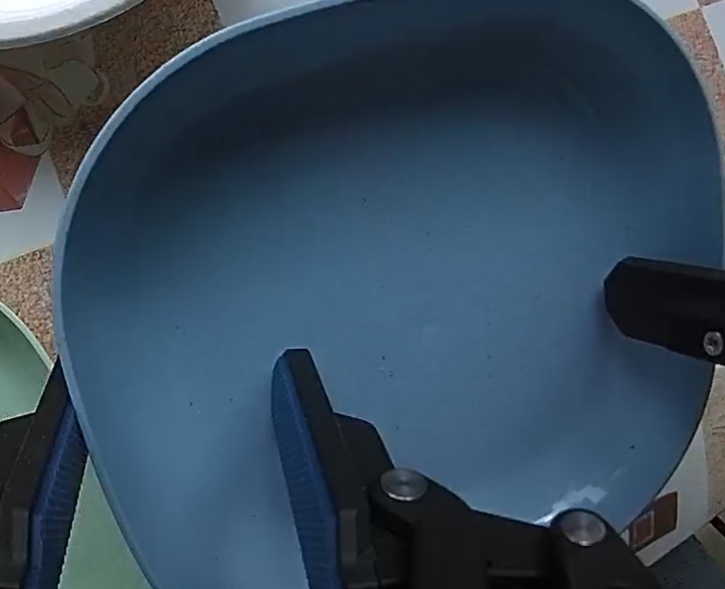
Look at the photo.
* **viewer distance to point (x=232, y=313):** 11.8 cm
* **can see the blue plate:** YES
